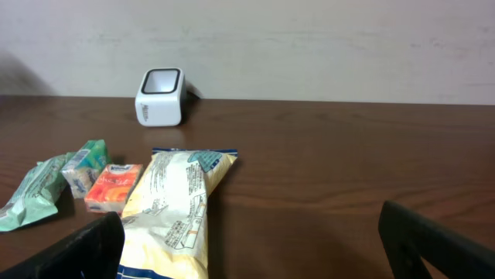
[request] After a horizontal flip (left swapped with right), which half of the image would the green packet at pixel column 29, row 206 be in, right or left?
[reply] right
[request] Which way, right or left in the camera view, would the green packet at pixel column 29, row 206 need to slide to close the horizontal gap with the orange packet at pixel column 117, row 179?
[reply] right
